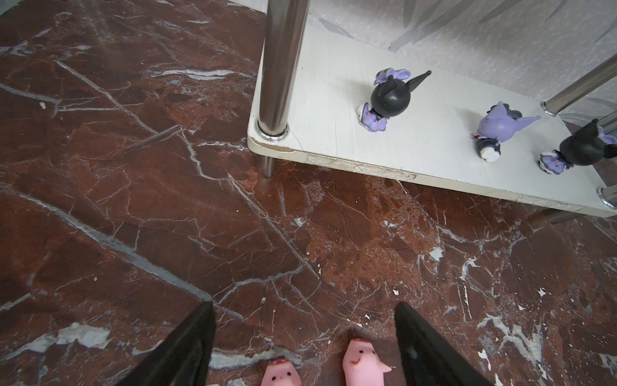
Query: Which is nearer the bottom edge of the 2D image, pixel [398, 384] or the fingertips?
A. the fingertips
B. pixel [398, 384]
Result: B
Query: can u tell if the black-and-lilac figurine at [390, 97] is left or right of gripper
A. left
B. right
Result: B
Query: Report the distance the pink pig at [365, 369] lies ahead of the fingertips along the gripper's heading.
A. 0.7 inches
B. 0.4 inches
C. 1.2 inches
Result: C
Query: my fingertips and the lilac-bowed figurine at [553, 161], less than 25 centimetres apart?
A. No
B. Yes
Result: A
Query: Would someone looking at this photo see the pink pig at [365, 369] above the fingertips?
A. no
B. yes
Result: A
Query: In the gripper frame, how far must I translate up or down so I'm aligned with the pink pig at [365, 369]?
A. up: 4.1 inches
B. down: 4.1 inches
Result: B
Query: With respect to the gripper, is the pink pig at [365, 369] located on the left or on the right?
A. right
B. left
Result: A
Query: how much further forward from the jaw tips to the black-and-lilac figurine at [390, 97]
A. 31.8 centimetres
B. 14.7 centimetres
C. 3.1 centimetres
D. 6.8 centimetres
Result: B
